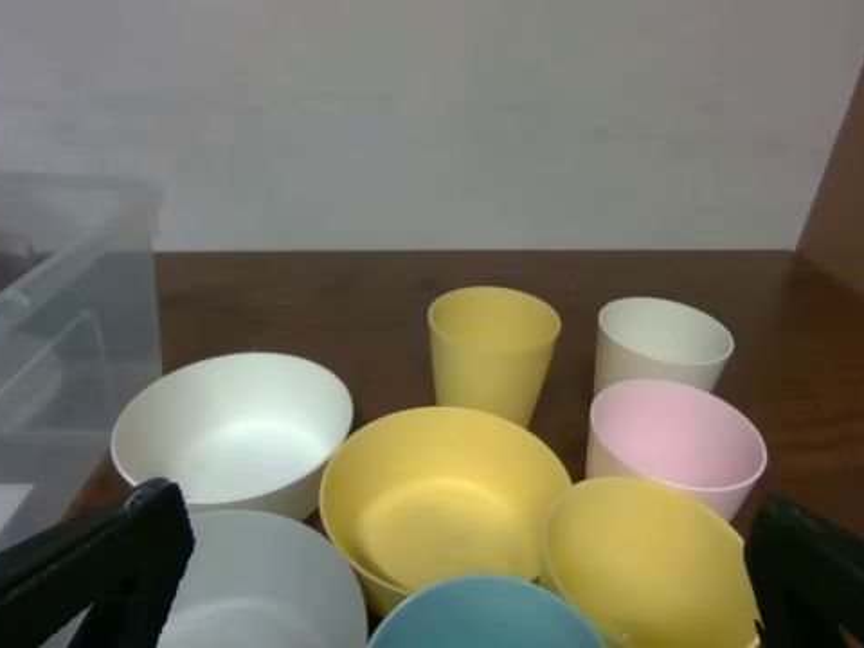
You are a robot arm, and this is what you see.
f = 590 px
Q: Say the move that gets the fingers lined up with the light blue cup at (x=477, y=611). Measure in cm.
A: 0.6 cm to the right and 9.7 cm down, roughly.
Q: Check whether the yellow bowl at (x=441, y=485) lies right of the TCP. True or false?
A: False
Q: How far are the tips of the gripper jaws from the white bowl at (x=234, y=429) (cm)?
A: The fingertips are 29.7 cm from the white bowl at (x=234, y=429).
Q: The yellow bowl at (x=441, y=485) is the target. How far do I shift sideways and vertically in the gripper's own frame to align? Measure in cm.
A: In gripper coordinates, pointing the fingers straight at the yellow bowl at (x=441, y=485) calls for a shift of 1.1 cm to the left and 15.2 cm down.
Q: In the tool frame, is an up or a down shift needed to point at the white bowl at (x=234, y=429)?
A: In the gripper's frame, the vertical direction toward the white bowl at (x=234, y=429) is down.
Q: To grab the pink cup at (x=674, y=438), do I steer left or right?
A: From what I can see, right.
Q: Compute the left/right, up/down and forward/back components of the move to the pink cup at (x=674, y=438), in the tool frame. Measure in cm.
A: The hand-frame displacement from the fingertips to the pink cup at (x=674, y=438) is 11.2 cm to the right, 11.2 cm down and 18.3 cm forward.
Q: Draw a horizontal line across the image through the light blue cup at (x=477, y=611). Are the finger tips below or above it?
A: The finger tips appear above the light blue cup at (x=477, y=611) in the image.
